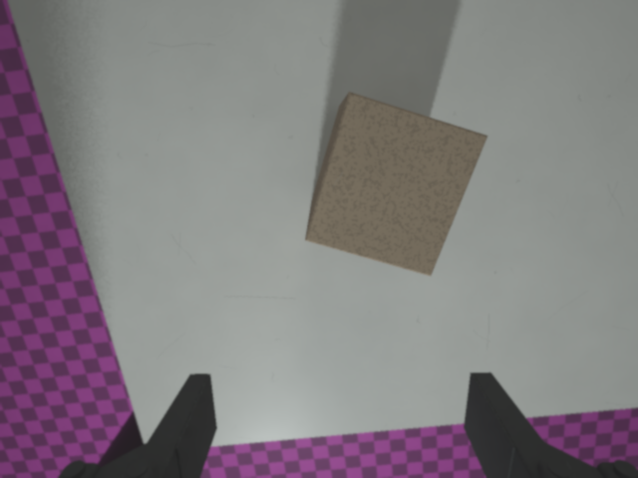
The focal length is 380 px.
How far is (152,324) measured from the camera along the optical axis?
0.934ft

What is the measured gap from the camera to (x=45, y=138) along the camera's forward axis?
88.6 centimetres

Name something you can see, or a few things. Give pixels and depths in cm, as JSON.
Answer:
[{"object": "box", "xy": [391, 183], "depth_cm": 15.7}]

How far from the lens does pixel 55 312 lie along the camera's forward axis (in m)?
1.011

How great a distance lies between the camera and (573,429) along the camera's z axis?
3.608 ft

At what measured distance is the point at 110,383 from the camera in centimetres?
107.2

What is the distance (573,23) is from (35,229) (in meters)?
1.126

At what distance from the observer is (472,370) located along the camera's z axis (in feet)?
0.961

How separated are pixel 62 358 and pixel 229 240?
3.510 ft

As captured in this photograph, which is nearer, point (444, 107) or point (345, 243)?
point (345, 243)

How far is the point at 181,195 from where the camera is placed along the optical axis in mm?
257

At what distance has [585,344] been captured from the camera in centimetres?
28.6

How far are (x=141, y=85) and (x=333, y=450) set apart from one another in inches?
45.64

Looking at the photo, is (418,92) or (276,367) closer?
(418,92)

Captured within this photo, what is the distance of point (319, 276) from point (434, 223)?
4.96 inches

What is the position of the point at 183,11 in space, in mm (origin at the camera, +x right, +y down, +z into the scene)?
(-80, -135, 226)

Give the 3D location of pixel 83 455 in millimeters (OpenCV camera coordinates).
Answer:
(-709, 652, 1144)

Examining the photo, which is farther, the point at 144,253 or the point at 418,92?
the point at 144,253
